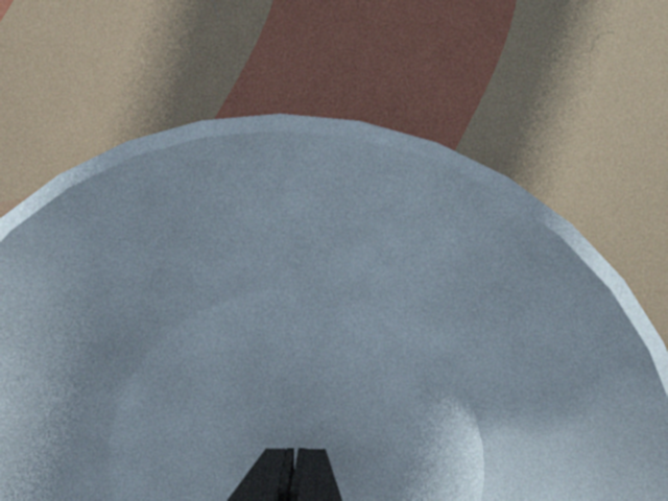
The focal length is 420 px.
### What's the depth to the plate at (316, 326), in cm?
10.4

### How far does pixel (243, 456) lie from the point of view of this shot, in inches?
4.3

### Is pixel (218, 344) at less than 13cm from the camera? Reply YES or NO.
YES

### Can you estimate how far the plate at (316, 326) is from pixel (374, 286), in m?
0.017

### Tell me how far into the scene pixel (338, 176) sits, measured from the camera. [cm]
8.5

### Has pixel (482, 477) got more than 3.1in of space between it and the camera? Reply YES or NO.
YES

